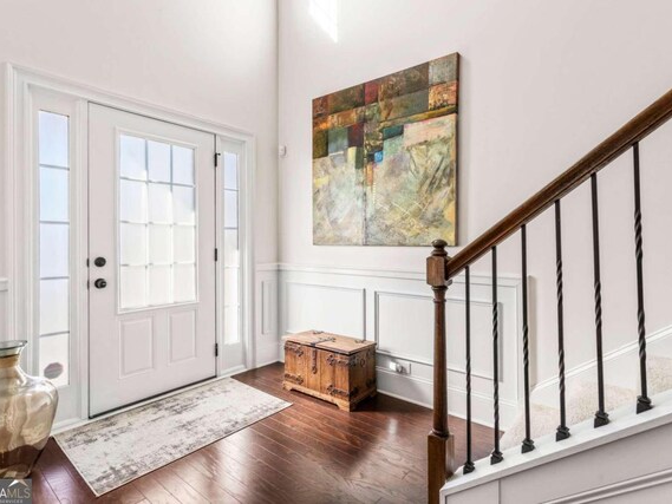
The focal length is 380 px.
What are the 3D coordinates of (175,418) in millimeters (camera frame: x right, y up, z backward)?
(-1074, -1114, -2555)

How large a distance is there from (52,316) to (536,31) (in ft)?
11.4

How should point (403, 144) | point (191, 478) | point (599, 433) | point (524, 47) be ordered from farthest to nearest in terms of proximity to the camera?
point (403, 144)
point (524, 47)
point (191, 478)
point (599, 433)

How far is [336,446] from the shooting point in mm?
2223

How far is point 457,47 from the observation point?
2.60 meters

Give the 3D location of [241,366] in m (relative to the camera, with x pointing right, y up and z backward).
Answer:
(-0.86, -1.05, -3.49)

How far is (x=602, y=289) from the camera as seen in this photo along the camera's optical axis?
2130 millimetres

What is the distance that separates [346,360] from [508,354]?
1.06 meters

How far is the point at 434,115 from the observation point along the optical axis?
8.74ft

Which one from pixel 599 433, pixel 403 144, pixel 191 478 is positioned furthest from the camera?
pixel 403 144

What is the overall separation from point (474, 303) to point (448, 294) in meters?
0.19

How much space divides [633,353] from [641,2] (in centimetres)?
184

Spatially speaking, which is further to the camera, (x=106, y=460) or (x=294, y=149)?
(x=294, y=149)

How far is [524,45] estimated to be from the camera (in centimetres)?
235

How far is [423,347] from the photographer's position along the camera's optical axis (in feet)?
9.15

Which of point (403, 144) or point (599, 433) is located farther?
point (403, 144)

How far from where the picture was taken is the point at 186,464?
6.70 feet

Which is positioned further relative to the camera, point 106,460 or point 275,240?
point 275,240

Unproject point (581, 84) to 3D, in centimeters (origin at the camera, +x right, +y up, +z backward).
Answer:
(139, 95, -218)

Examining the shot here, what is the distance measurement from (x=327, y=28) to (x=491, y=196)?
2.08 meters

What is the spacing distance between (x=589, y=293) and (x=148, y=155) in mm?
3077

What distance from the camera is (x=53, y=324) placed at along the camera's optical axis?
8.01ft

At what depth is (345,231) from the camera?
319 cm
